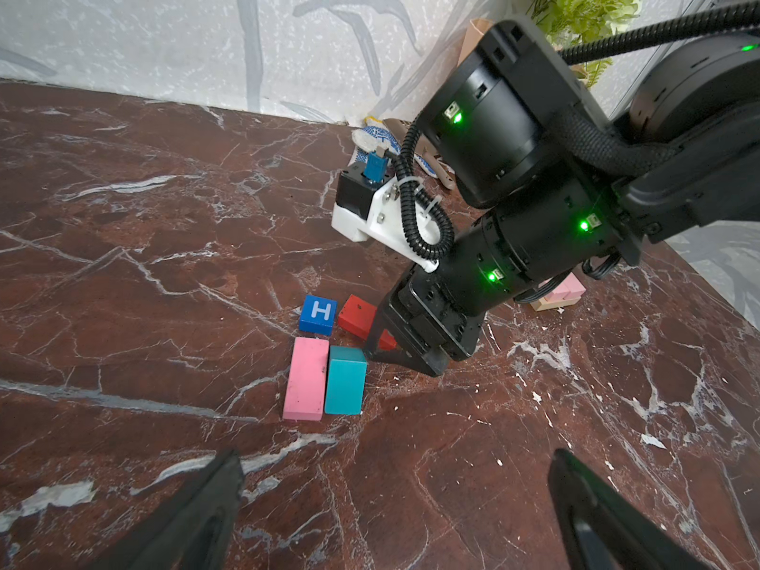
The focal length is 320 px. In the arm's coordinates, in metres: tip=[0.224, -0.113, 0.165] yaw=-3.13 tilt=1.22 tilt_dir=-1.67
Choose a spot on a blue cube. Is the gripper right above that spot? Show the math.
Blue cube: at (319, 309)
Going straight down, the gripper lands at: (321, 540)
Error right in the image: about -0.027 m
Error up in the image: about 0.159 m
Image right, in the arm's axes = (cos(yaw), sin(yaw)) = (cos(-3.13), sin(-3.13)) = (-1.000, -0.012)
Image up, in the arm's axes = (-sin(yaw), cos(yaw)) = (0.012, -1.000)
Move = error right * image right + error up * image up = -0.027 * (-1.000, -0.012) + 0.159 * (0.012, -1.000) = (0.029, -0.159) m
New position = tip + move = (0.224, -0.113) + (0.029, -0.159) = (0.253, -0.272) m
Length of the move = sqrt(0.029^2 + (-0.159)^2) = 0.162 m
Lined up (within 0.02 m)? 0.162 >= 0.02, so no
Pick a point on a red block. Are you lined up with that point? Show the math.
Red block: at (357, 313)
Going straight down, the gripper lands at: (321, 540)
Error right in the image: about 0.009 m
Error up in the image: about 0.163 m
Image right, in the arm's axes = (cos(yaw), sin(yaw)) = (cos(-3.13), sin(-3.13)) = (-1.000, -0.012)
Image up, in the arm's axes = (-sin(yaw), cos(yaw)) = (0.012, -1.000)
Move = error right * image right + error up * image up = 0.009 * (-1.000, -0.012) + 0.163 * (0.012, -1.000) = (-0.007, -0.163) m
New position = tip + move = (0.224, -0.113) + (-0.007, -0.163) = (0.217, -0.276) m
Length of the move = sqrt((-0.007)^2 + (-0.163)^2) = 0.163 m
Lined up (within 0.02 m)? 0.163 >= 0.02, so no
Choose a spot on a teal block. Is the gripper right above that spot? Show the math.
Teal block: at (345, 359)
Going straight down, the gripper lands at: (321, 540)
Error right in the image: about 0.000 m
Error up in the image: about 0.109 m
Image right, in the arm's axes = (cos(yaw), sin(yaw)) = (cos(-3.13), sin(-3.13)) = (-1.000, -0.012)
Image up, in the arm's axes = (-sin(yaw), cos(yaw)) = (0.012, -1.000)
Move = error right * image right + error up * image up = 0.000 * (-1.000, -0.012) + 0.109 * (0.012, -1.000) = (0.001, -0.109) m
New position = tip + move = (0.224, -0.113) + (0.001, -0.109) = (0.225, -0.222) m
Length of the move = sqrt(0.001^2 + (-0.109)^2) = 0.109 m
Lined up (within 0.02 m)? 0.109 >= 0.02, so no
